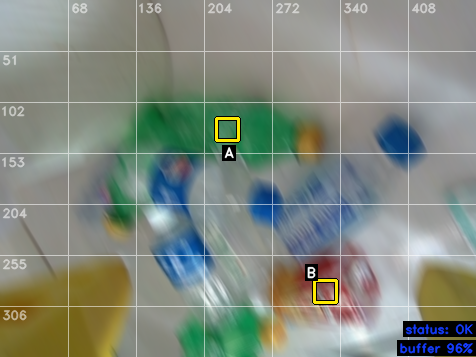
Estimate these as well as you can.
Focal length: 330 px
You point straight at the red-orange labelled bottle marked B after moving five centimetres right and sixteen centimetres down.
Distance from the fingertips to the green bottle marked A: twenty-one centimetres.
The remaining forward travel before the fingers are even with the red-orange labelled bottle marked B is fourteen centimetres.
